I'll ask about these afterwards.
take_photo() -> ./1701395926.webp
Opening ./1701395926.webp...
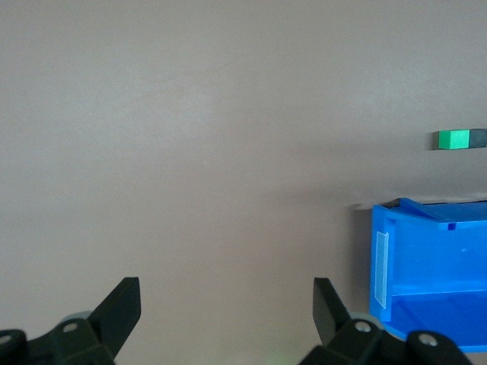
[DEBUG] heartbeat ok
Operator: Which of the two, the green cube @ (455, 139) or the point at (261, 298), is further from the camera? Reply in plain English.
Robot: Out of the green cube @ (455, 139) and the point at (261, 298), the one further from the camera is the point at (261, 298).
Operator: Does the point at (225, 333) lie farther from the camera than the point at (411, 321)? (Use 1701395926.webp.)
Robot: Yep.
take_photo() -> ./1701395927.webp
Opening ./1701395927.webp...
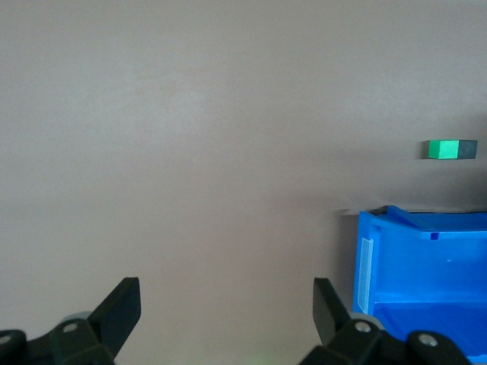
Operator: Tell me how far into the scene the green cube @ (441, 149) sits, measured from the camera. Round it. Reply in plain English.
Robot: Looking through the camera, the green cube @ (441, 149) is about 22 in away.
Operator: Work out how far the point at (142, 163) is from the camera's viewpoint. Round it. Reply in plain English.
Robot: The scene depth at the point at (142, 163) is 24 in.
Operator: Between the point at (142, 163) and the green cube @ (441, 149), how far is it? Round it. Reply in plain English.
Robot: The segment joining the green cube @ (441, 149) and the point at (142, 163) has a length of 23 in.
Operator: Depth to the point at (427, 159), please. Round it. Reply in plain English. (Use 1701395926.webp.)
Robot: The range from the camera to the point at (427, 159) is 23 in.
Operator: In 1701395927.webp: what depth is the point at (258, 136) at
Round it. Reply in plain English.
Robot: The depth of the point at (258, 136) is 23 in.
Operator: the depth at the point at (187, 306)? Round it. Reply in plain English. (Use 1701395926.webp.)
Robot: Looking through the camera, the point at (187, 306) is about 26 in away.
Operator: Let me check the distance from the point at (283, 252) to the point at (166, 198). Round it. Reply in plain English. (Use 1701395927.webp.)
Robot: The point at (283, 252) and the point at (166, 198) are 11 in apart.
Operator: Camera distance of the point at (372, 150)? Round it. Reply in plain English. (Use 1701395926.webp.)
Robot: The distance between the lens and the point at (372, 150) is 23 in.
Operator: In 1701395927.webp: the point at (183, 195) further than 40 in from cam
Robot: Nope.
